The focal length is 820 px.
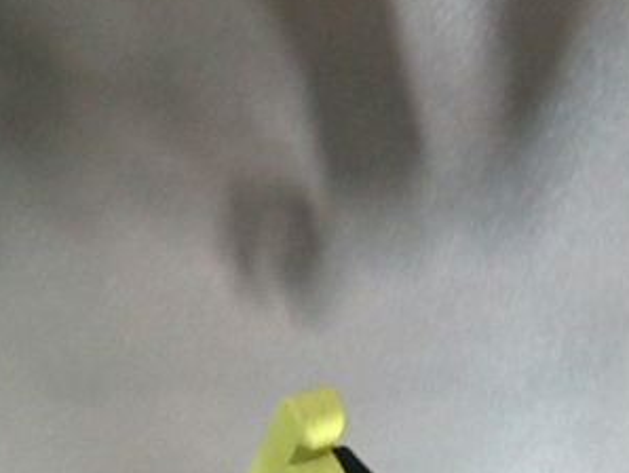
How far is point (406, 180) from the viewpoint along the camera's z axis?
0.144 meters

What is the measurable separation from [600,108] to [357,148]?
1.62 inches

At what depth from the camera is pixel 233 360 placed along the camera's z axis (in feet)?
0.609

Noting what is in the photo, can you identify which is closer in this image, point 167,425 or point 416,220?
point 416,220

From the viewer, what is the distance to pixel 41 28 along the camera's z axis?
0.126m

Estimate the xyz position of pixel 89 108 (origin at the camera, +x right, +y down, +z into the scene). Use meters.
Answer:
(-0.036, -0.021, 0.136)

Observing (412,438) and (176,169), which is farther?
(412,438)

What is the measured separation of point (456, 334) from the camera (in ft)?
0.577

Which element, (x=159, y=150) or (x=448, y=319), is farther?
(x=448, y=319)

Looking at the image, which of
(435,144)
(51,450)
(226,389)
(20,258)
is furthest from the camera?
(51,450)

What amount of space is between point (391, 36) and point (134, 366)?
103 mm

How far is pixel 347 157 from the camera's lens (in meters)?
0.141

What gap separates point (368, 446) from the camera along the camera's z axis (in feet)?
0.689

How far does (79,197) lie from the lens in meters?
0.152

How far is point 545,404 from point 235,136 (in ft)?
0.343

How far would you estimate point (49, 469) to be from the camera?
0.224 m

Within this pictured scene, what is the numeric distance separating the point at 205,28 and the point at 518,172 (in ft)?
0.191

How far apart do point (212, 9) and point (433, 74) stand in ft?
0.116

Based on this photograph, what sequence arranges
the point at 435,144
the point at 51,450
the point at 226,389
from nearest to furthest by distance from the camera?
the point at 435,144 → the point at 226,389 → the point at 51,450

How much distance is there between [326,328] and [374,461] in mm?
57

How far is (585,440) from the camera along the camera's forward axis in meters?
0.205

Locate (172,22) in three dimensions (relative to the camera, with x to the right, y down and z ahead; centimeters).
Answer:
(-2.1, -3.2, 12.4)

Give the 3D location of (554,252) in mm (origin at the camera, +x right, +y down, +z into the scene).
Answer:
(47, 3, 156)
